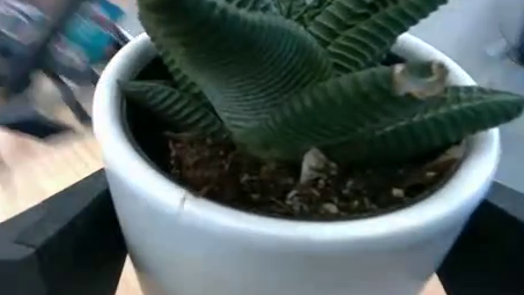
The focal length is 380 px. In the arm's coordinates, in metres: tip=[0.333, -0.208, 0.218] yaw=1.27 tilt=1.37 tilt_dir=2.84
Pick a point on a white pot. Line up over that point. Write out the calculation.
White pot: pixel (230, 264)
Spot straight below the gripper: below the picture
Offset right in the picture ≈ -0.012 m
Offset up in the picture ≈ -0.046 m (as if seen from straight overhead; perspective puts the point's pixel above the landing spot)
Picture right, in the arm's axes = (cos(yaw), sin(yaw)) = (cos(1.27), sin(1.27)) = (0.296, 0.955)
Picture up, in the arm's axes = (-sin(yaw), cos(yaw)) = (-0.955, 0.296)
Move = offset right × picture right + offset up × picture up = -0.012 × (0.296, 0.955) + (-0.046) × (-0.955, 0.296) = (0.040, -0.025) m
Target = tip + move = (0.333, -0.208) + (0.040, -0.025) = (0.373, -0.233) m
Distance to move = √(0.040² + (-0.025)²) = 0.047 m
Lined up already (within 0.02 m)? 0.047 ≥ 0.02, so no
